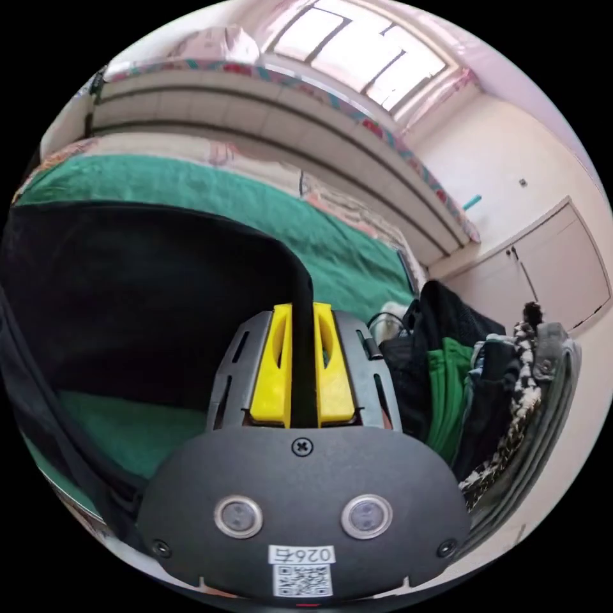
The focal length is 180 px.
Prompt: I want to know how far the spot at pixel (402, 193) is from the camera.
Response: approx. 254.0 centimetres

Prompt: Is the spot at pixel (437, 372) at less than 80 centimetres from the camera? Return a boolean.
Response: true

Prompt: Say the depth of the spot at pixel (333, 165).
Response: approx. 216.0 centimetres

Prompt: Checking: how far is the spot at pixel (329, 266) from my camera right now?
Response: approx. 92.5 centimetres

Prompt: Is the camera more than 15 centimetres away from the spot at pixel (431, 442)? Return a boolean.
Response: true

